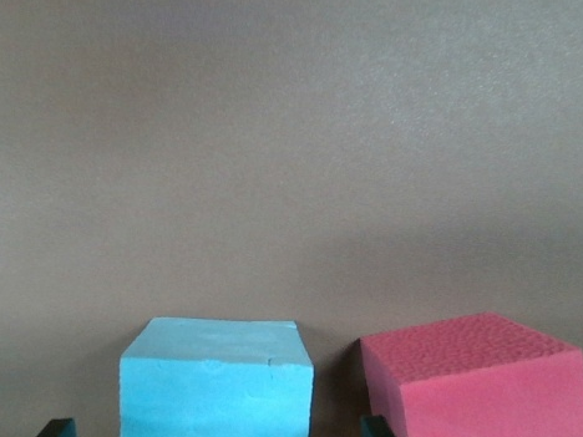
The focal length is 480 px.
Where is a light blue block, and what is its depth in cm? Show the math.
Location: (214, 392)
Edge pixels: (120, 423), (308, 429)
Apparent size = √((308 - 120)² + (429 - 423)²) = 188 px
Physical size ≈ 6.0 cm
Depth = focal length × physical size / apparent size = 480 × 6.0 / 188 = 15.3 cm
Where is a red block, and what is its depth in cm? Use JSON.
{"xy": [482, 395], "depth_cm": 15.4}
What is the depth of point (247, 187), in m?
0.21
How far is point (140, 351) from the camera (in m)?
0.16
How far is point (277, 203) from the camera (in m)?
0.21
